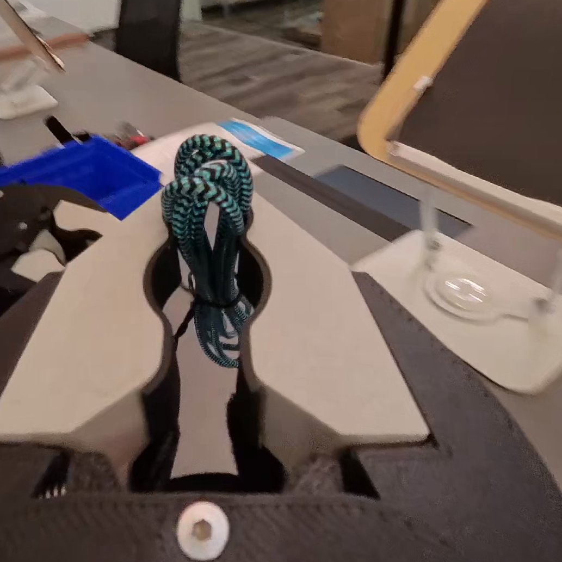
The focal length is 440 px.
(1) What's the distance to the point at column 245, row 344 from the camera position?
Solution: Depth: 8.0 centimeters.
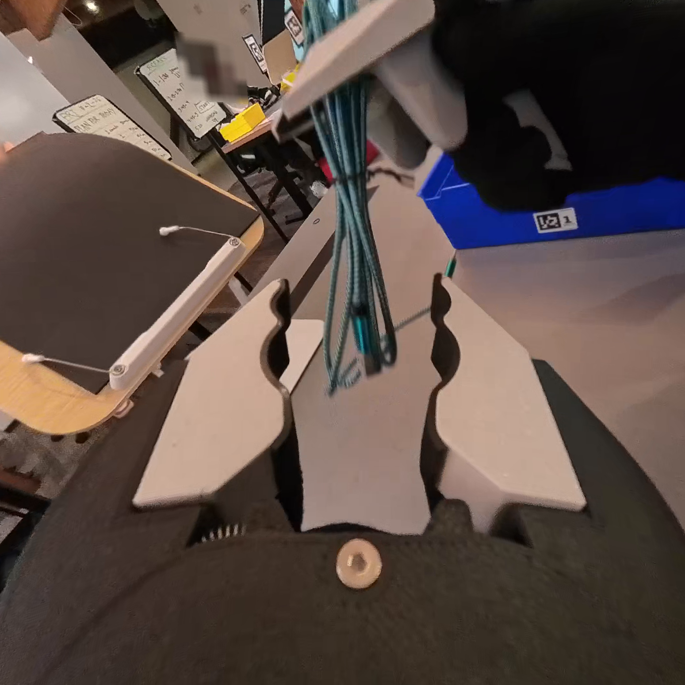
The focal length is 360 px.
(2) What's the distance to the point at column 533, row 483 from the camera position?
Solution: Depth: 6.3 centimeters.
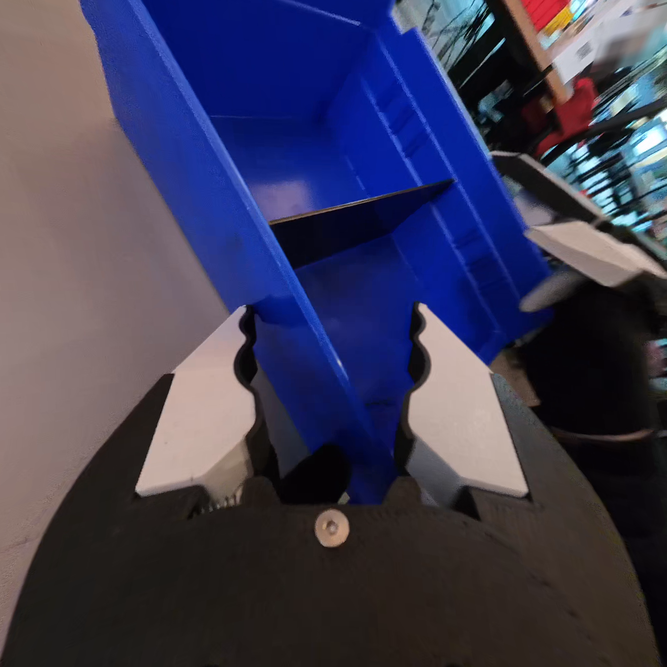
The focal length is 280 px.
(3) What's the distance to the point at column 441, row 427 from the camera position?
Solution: Depth: 7.2 centimeters.
